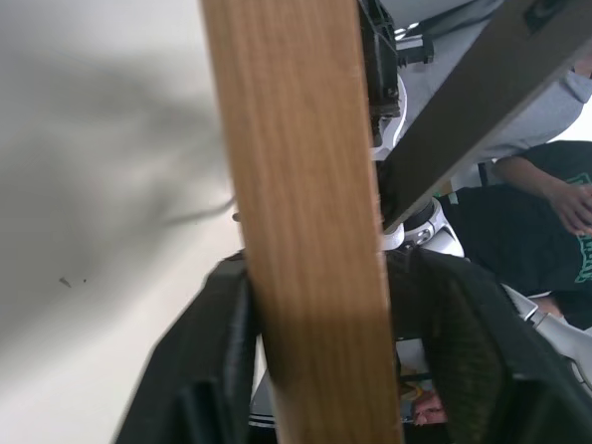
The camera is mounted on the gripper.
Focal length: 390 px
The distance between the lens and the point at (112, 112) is 236 millimeters.
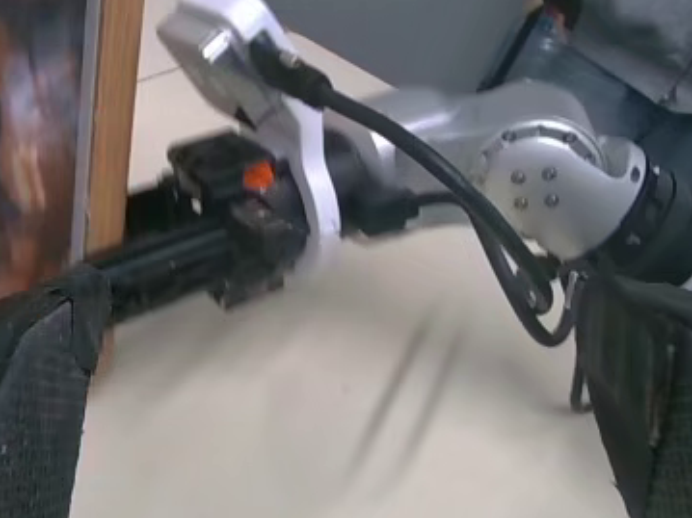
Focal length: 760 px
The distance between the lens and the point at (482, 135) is 321 millimeters.
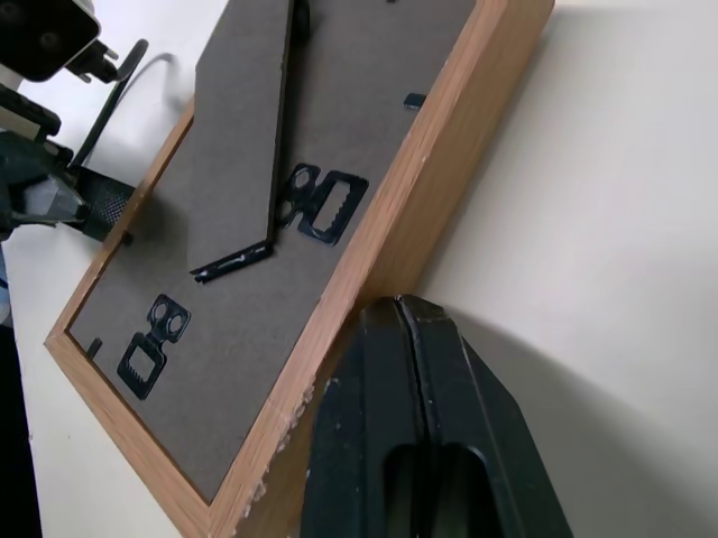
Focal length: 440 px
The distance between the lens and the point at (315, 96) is 133 millimeters.
